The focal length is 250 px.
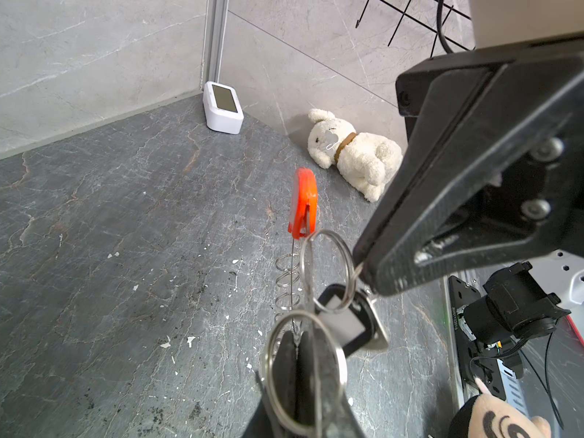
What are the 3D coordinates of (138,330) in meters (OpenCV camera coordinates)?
(-0.168, 0.115, 0.284)

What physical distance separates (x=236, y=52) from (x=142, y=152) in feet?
1.246

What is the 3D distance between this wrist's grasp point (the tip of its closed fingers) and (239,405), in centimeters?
22.8

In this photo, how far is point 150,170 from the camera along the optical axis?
1.428 ft

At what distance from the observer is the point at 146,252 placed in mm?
342

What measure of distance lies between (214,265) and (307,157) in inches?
14.94

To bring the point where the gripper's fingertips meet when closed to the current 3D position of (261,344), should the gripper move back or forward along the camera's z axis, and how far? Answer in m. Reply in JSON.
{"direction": "forward", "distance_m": 0.217}

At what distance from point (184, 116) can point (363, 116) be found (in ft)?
1.432

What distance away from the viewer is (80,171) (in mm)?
388

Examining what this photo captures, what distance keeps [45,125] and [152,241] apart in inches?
10.75

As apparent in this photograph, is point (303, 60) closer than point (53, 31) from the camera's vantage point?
No

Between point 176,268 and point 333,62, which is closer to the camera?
point 176,268

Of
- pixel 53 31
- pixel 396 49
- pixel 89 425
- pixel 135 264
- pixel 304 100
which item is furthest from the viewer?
pixel 304 100

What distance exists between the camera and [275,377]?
7.3 centimetres

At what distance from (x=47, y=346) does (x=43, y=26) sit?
1.301 ft

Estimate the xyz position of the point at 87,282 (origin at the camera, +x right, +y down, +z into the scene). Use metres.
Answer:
(-0.235, 0.068, 0.299)

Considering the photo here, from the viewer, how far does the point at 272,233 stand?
1.428 ft

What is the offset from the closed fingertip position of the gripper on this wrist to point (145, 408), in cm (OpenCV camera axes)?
(-14.3, 12.1, 15.0)

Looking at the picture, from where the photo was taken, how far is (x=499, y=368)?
0.393 m

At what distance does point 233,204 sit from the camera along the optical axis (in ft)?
1.464

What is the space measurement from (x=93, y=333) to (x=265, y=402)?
29.2 centimetres

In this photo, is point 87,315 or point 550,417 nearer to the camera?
point 87,315

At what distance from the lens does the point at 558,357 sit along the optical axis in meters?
0.465

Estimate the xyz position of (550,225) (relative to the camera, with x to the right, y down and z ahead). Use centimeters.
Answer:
(8.4, 0.2, 7.6)

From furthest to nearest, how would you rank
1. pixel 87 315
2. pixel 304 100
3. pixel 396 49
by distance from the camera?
pixel 304 100 → pixel 396 49 → pixel 87 315

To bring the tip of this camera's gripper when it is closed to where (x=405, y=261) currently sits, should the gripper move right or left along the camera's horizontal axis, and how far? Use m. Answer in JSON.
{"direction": "right", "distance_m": 0.028}

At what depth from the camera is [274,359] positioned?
8.3 centimetres
